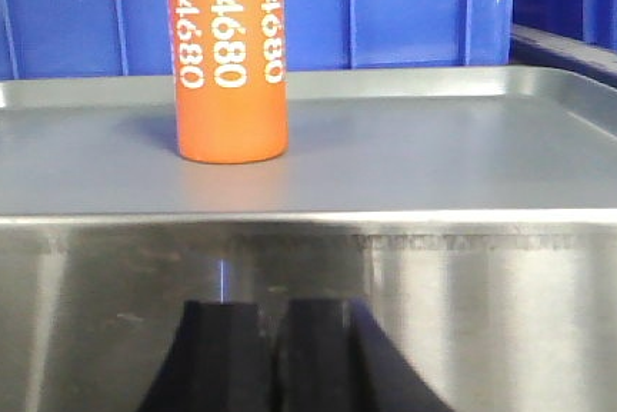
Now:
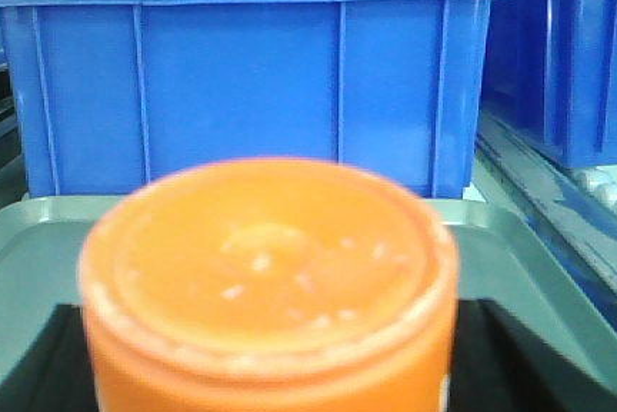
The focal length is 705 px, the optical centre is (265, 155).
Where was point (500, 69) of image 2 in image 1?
out of view
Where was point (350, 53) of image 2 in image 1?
out of view
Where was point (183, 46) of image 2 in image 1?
out of view
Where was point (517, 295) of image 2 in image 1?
[585, 139]
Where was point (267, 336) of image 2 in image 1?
moved
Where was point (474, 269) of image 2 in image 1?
[525, 123]
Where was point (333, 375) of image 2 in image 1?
moved
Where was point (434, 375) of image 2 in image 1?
moved
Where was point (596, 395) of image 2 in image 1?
on the gripper
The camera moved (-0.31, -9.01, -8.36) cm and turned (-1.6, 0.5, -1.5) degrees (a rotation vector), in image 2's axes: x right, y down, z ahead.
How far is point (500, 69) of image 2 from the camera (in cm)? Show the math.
Match in image 1: out of view, so can't triangulate
Depth by eye: about 75.0 cm
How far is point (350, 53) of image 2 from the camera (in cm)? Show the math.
Match in image 1: out of view, so can't triangulate
Depth by eye: about 47.8 cm
